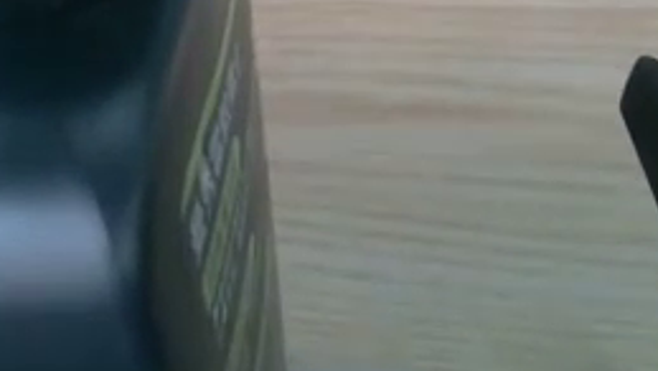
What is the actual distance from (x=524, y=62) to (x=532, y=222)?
0.058 metres

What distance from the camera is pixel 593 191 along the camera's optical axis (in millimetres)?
194

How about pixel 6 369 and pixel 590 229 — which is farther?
pixel 590 229

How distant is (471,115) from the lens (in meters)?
0.214

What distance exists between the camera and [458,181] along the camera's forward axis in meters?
0.198

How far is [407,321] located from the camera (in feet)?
0.563

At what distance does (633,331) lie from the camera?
16.8cm

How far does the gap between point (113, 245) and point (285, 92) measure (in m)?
0.178

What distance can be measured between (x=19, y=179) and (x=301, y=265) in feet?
0.448

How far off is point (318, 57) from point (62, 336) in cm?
18.9

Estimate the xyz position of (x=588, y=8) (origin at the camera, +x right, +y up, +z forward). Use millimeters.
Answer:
(74, 51, 245)

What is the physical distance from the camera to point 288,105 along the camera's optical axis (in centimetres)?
22.0

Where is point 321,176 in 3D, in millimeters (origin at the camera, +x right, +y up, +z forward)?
(-2, 2, 201)

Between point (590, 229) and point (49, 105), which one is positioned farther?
point (590, 229)

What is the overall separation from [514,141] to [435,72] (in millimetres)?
32

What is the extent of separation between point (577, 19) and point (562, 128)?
48 millimetres

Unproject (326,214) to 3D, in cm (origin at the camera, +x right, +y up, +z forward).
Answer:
(-0.1, -0.7, 19.2)

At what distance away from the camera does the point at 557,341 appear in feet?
0.550

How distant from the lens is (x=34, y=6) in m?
0.055

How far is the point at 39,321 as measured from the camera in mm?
50
